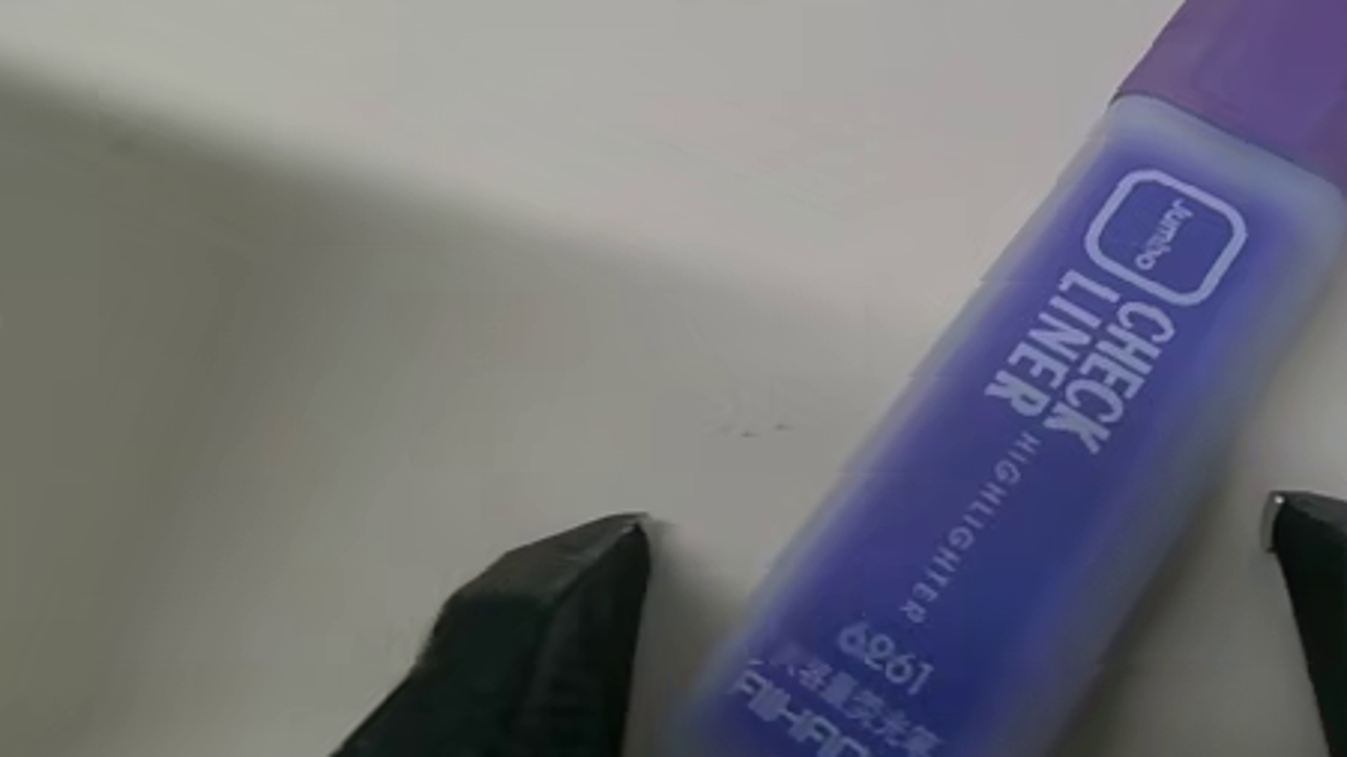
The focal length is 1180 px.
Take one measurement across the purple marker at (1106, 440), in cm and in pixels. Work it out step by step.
Real size ≈ 2.3 cm
Edge pixels: (946, 336), (1195, 498)
Apparent size = sqrt((1195 - 946)^2 + (498 - 336)^2) = 297 px
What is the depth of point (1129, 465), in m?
0.089
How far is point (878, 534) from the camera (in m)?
0.088
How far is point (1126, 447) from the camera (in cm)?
8.9
